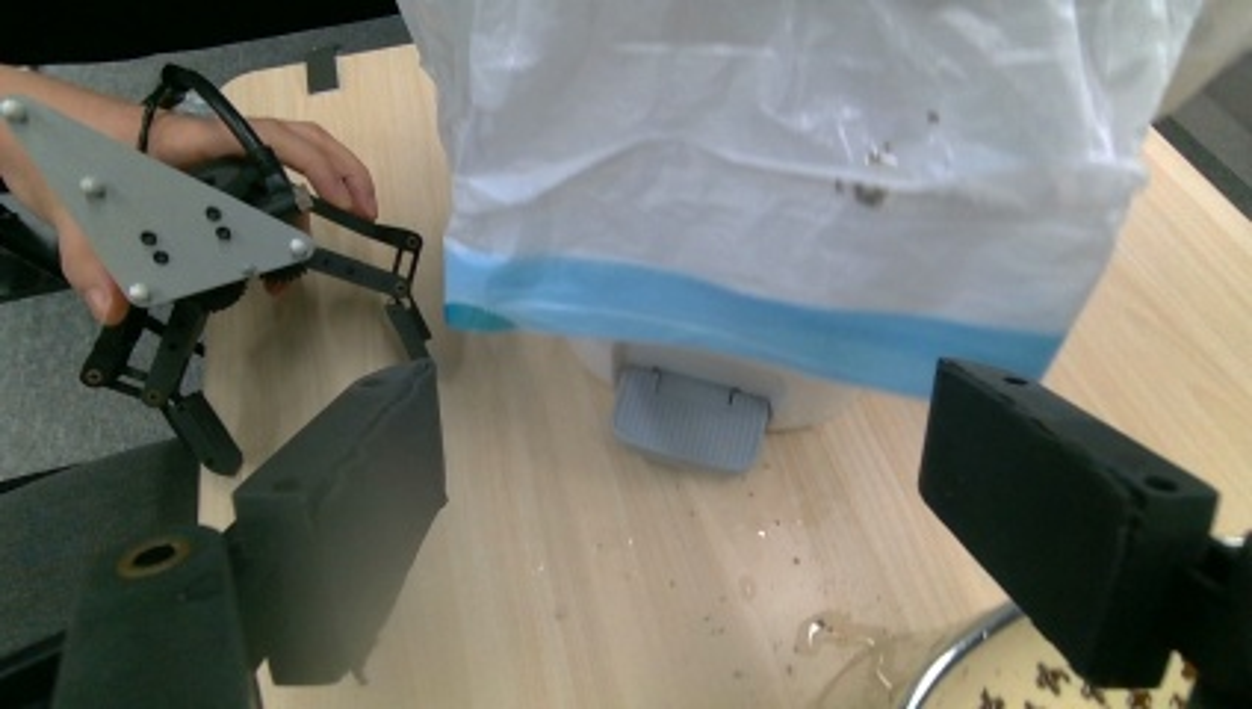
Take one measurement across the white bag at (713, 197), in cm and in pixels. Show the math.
True span ≈ 13.5 cm
Edges: (453, 197), (1132, 197)
Apparent span = 1132 - 453 = 679 px
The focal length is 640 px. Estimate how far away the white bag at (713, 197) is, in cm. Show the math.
Distance = focal length · true span / apparent span = 640 · 13.5 / 679 = 12.7 cm
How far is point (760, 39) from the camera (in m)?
0.119
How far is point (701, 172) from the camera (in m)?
0.136
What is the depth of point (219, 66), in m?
1.431
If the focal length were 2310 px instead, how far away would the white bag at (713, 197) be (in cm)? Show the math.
Distance = focal length · true span / apparent span = 2310 · 13.5 / 679 = 45.9 cm
